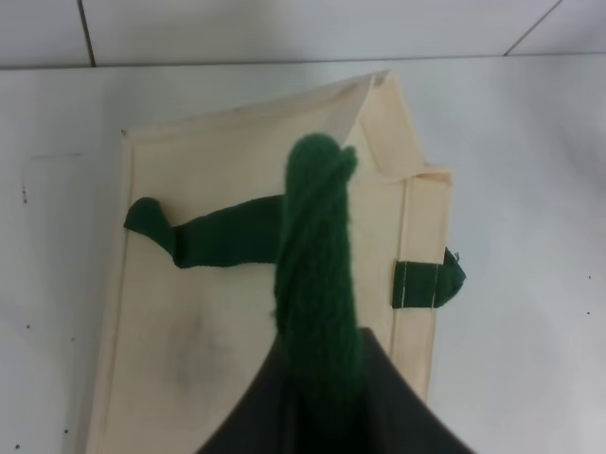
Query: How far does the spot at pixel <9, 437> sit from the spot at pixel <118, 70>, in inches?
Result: 11.9
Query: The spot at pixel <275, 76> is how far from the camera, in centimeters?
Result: 52.7
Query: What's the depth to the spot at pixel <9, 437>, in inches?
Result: 16.6
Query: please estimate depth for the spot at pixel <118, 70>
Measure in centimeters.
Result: 49.5
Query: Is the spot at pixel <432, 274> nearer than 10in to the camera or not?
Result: No.
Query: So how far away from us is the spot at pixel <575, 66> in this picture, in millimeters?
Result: 611
